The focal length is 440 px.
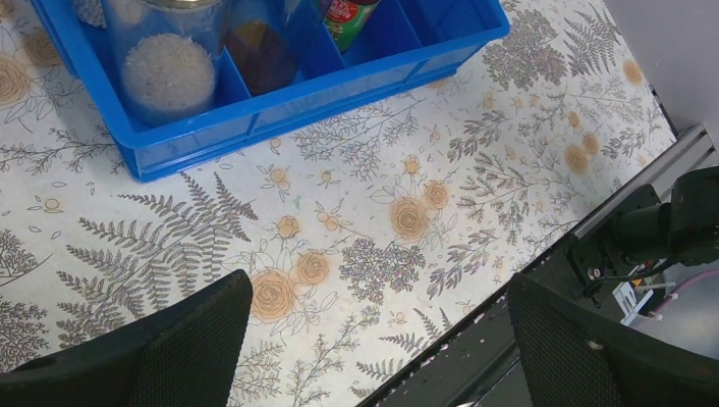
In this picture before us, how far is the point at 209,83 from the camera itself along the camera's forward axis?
30.1 cm

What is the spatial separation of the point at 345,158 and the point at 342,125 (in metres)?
0.03

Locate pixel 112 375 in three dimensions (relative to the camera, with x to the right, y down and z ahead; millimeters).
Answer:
(-41, 28, 73)

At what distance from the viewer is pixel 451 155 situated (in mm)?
453

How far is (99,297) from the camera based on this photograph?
0.30 metres

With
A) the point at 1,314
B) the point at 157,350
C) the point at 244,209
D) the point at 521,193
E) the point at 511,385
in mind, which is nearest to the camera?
the point at 157,350

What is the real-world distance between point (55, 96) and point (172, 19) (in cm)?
16.0

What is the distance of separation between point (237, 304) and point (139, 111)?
9.37 inches

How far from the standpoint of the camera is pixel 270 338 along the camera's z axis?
13.31 inches

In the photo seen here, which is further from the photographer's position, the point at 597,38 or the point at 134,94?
the point at 597,38

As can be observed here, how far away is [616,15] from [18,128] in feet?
2.57

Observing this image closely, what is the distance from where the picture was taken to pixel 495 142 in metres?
0.48

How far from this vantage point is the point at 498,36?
15.75 inches

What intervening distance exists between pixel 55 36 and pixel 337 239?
231 millimetres

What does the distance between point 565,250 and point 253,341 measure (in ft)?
1.16

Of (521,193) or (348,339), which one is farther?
(521,193)

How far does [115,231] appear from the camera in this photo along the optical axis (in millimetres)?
317

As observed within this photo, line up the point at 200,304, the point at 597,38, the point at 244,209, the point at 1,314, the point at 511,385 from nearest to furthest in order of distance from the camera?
the point at 200,304
the point at 1,314
the point at 244,209
the point at 511,385
the point at 597,38

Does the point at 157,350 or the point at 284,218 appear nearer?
the point at 157,350

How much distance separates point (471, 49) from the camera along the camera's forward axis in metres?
0.41

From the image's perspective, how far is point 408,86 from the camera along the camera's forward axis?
436 mm

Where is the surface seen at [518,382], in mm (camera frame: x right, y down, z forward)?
(156, 175, 411)

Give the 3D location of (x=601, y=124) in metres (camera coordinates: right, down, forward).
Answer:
(0.323, -0.105, 0.567)
